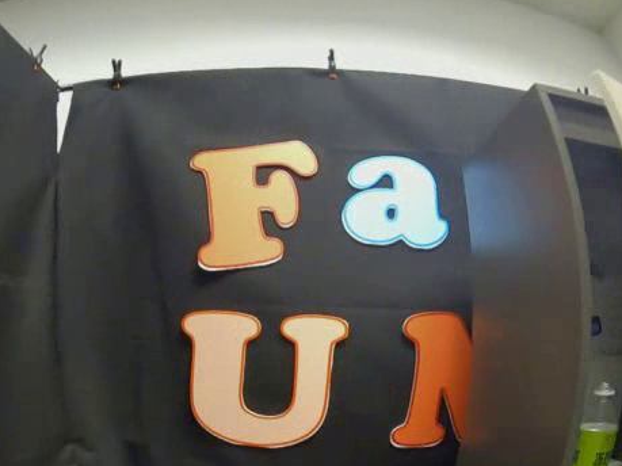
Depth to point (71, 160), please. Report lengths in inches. Its depth is about 36.7 inches.
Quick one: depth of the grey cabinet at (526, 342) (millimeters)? Maybe 536 millimeters.
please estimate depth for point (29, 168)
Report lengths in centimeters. Estimated at 77.5 centimeters.
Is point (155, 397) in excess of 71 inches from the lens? No.
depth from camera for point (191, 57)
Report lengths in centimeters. Approximately 123.2 centimeters.
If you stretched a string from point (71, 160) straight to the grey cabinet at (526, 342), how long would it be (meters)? That's roughly 1.035 meters.
